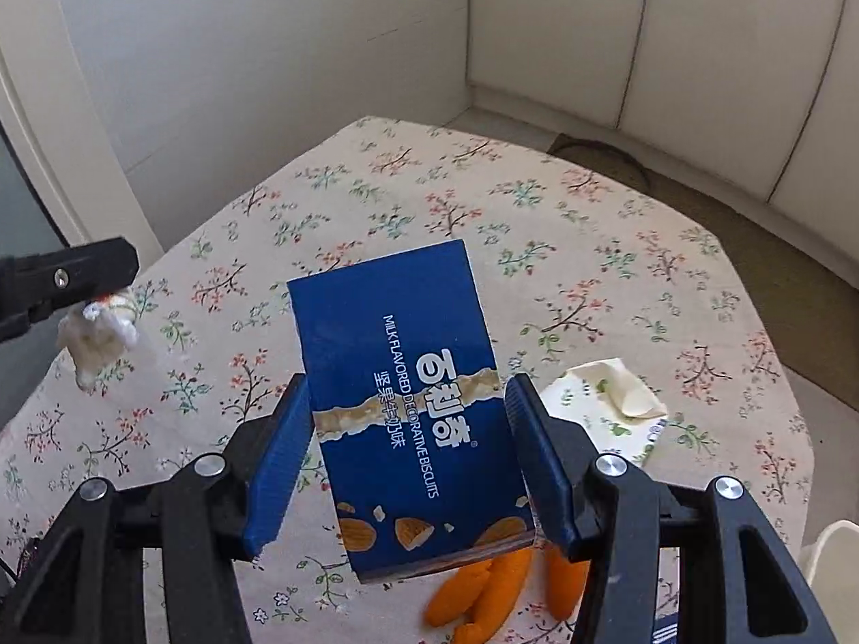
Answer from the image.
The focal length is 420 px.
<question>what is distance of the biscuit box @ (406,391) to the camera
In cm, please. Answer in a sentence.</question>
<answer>The estimated depth of the biscuit box @ (406,391) from the camera is 11.2 centimeters.</answer>
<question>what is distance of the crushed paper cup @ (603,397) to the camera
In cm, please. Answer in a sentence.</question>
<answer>The estimated depth of the crushed paper cup @ (603,397) from the camera is 24.1 centimeters.</answer>
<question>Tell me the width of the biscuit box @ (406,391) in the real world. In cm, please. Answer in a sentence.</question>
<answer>Measured across, the biscuit box @ (406,391) comes to 5.2 centimeters.</answer>
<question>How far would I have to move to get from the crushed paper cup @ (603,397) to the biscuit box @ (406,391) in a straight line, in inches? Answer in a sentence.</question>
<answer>Measured in 3D, the distance from the crushed paper cup @ (603,397) to the biscuit box @ (406,391) is 7.2 inches.</answer>
